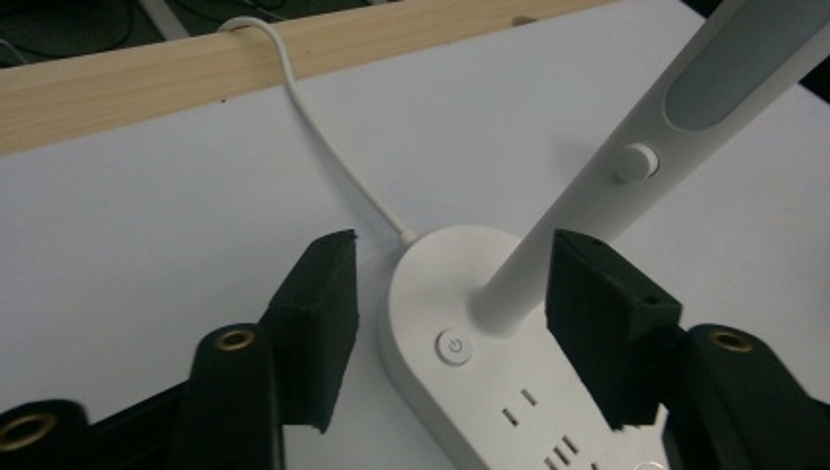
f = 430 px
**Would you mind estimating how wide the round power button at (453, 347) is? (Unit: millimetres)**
About 15 millimetres.

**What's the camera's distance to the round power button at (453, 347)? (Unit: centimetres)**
About 18.3 centimetres.

